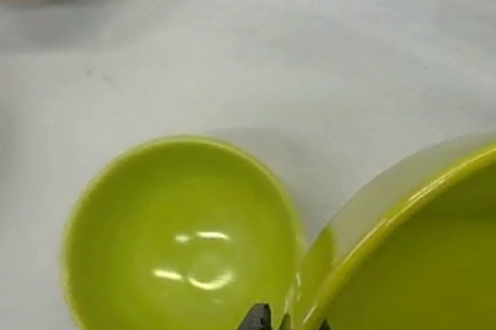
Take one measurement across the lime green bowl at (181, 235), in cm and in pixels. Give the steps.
True span ≈ 11.2 cm
Opposite edges: (82, 328), (271, 174)
Span in pixels = √((271 - 82)² + (328 - 174)²) = 244 px
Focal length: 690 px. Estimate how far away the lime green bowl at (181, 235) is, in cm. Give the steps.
Depth = focal length × true span / span in pixels = 690 × 11.2 / 244 = 31.7 cm
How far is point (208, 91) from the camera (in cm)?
37.9
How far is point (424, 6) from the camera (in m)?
0.38
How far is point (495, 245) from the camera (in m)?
0.17
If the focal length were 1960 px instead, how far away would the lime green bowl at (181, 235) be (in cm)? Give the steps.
Depth = focal length × true span / span in pixels = 1960 × 11.2 / 244 = 90.0 cm
